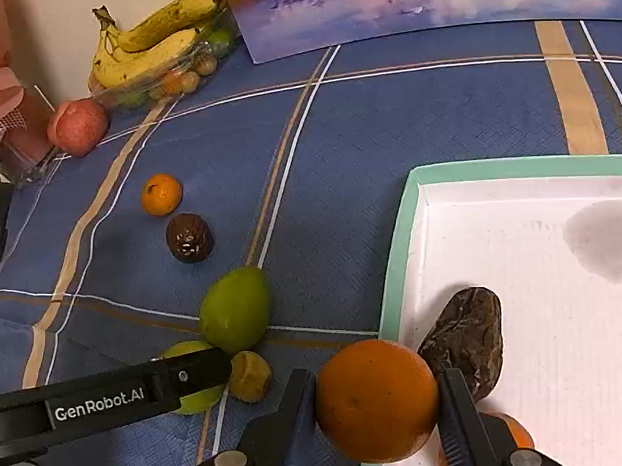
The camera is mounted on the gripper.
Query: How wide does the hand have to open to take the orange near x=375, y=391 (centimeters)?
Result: The orange near x=375, y=391 has a width of 3.3 centimeters.
